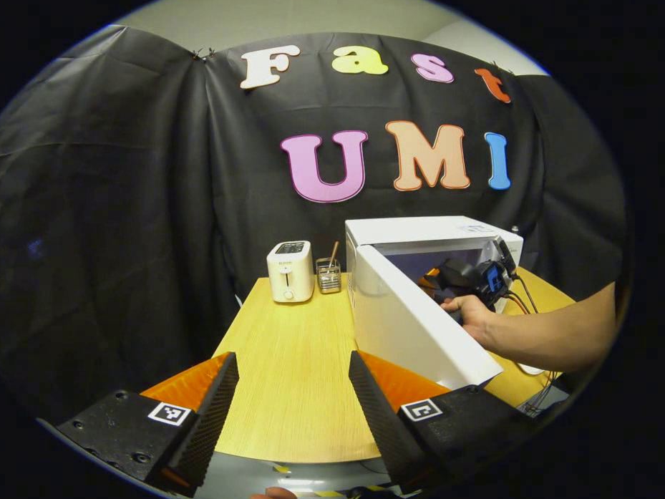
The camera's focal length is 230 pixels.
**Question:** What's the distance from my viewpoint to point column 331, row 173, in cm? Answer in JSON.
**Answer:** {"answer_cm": 78.2}

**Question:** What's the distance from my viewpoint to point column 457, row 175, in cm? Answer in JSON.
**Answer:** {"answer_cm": 76.5}

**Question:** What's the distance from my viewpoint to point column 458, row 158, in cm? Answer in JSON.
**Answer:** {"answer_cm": 73.8}

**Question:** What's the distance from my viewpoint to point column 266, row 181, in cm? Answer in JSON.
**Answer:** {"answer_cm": 78.1}

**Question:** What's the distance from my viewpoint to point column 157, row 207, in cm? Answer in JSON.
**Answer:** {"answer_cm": 48.1}

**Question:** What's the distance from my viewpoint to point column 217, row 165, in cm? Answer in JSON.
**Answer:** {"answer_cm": 73.5}

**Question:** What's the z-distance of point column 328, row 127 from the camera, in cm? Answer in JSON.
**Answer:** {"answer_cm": 71.8}

